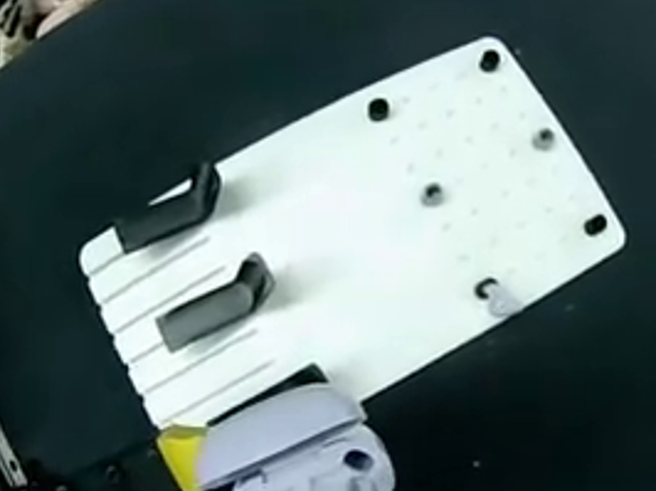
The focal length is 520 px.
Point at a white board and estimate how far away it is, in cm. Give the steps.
Pixel: (381, 267)
Endpoints: (279, 131), (414, 372)
Apparent size = √((414 − 279)² + (372 − 131)²) = 276 px
Physical size ≈ 15.9 cm
Depth = focal length × physical size / apparent size = 520 × 15.9 / 276 = 30.0 cm
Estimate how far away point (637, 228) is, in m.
0.294
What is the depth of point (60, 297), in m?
0.293
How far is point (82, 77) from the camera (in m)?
0.304
